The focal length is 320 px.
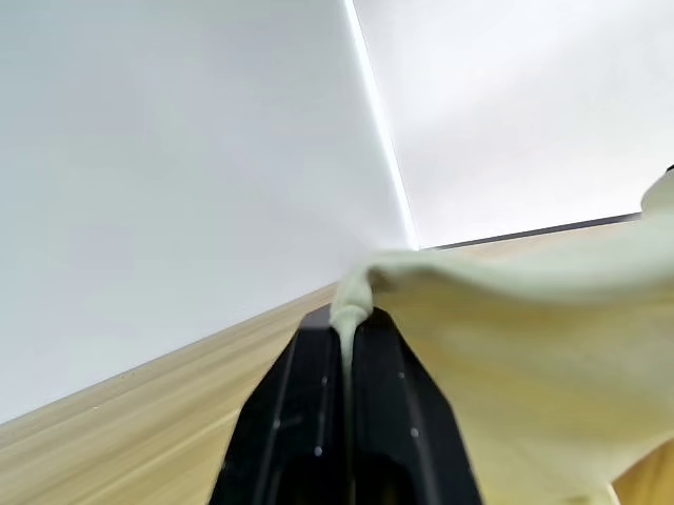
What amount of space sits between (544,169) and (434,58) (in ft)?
1.441

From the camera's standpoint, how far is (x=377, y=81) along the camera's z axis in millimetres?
1018

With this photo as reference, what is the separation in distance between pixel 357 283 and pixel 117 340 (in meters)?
0.691

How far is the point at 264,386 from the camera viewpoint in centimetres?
6.3

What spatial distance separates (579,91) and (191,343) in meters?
1.063

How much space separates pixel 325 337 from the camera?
0.070 metres

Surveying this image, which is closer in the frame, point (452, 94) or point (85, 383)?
point (85, 383)

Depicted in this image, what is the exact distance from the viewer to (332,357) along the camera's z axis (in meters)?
0.066

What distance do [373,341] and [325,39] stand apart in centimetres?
105.0

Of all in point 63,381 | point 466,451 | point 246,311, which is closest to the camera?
point 466,451

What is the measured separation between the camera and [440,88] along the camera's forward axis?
92.4cm

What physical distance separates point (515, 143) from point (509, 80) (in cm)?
15.8

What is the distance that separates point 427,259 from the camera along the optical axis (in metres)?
0.079

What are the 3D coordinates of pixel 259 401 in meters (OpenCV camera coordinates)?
(-0.016, 0.025, 0.062)

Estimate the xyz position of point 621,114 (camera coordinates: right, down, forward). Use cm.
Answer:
(63.4, -36.1, 71.7)

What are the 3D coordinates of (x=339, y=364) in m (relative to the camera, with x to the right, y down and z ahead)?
(-0.001, 0.019, 0.066)

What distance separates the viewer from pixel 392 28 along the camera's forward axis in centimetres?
94.0

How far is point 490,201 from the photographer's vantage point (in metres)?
0.945

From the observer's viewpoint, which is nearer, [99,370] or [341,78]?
[99,370]

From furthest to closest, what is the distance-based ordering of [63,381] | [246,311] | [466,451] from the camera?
[246,311] > [63,381] > [466,451]

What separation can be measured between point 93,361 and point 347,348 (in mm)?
703

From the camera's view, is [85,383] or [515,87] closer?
[85,383]

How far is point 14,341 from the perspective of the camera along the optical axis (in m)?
0.517
